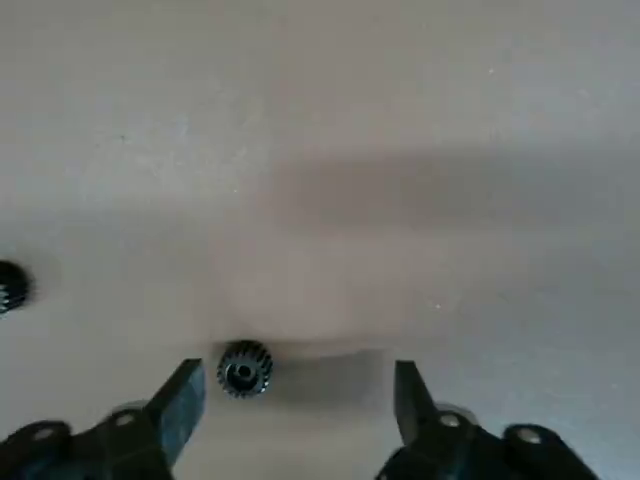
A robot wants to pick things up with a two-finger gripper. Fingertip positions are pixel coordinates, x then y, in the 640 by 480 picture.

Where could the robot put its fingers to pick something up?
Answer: [[198, 346], [294, 387]]

